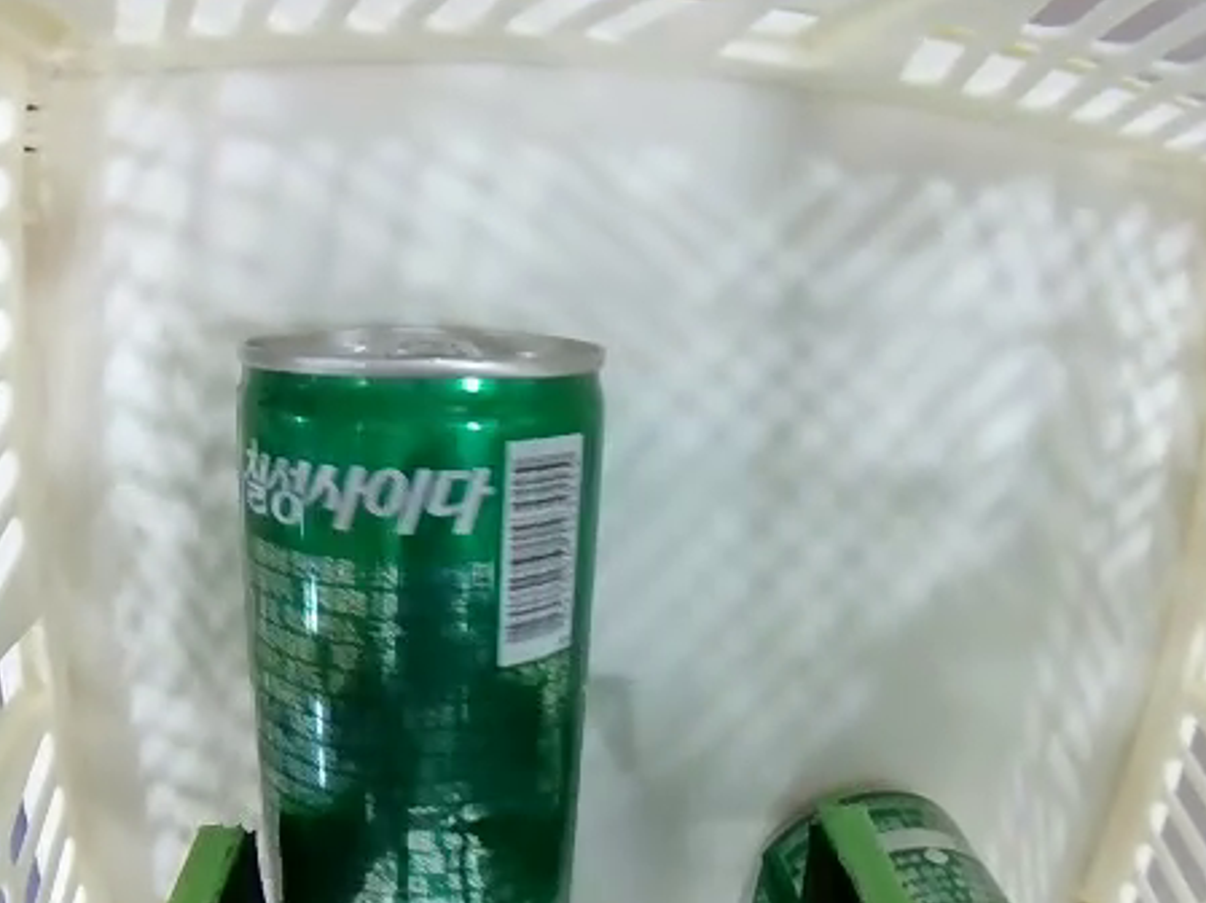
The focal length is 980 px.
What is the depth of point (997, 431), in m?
0.17
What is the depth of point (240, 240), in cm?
15.0
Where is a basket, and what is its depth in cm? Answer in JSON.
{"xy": [962, 227], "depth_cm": 16.1}
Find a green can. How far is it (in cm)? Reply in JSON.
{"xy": [420, 460], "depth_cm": 11.4}
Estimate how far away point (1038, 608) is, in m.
0.19
